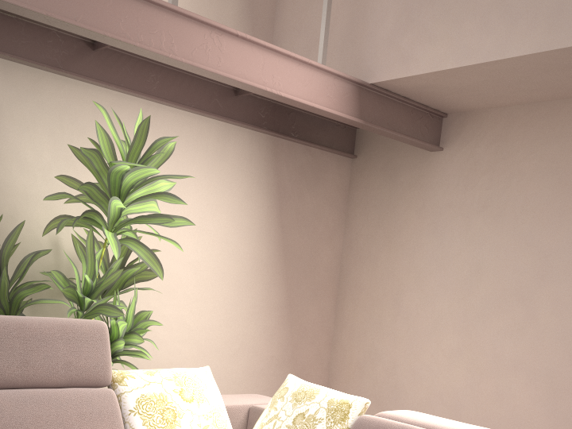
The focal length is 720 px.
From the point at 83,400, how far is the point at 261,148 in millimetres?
2259

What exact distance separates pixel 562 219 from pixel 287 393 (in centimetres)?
183

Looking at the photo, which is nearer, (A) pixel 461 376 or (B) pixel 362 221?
(A) pixel 461 376

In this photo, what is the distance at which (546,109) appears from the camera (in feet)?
13.2

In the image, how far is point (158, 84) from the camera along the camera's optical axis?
4.04m

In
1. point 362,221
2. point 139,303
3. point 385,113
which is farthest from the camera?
point 362,221

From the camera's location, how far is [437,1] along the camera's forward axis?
12.5ft

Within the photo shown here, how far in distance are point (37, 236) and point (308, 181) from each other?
1.82 meters

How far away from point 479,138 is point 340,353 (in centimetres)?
161

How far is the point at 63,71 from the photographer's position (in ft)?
12.0

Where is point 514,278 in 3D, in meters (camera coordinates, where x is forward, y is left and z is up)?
(3.98, -1.25, -0.34)

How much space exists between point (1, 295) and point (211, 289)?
1471 mm

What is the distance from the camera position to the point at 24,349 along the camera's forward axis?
2.55 metres

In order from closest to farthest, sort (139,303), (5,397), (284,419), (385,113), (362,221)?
(5,397) < (284,419) < (139,303) < (385,113) < (362,221)

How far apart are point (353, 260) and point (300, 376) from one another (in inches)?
33.5

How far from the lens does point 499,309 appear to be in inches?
158

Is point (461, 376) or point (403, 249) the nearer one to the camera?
point (461, 376)

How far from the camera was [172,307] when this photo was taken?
13.3ft

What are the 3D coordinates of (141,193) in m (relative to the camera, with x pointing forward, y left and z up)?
(3.31, 0.64, 0.08)

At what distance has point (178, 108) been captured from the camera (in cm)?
412

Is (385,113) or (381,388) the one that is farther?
(381,388)

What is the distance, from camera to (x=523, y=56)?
3.42 m

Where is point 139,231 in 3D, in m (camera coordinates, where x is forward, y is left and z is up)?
(3.19, 0.63, -0.08)
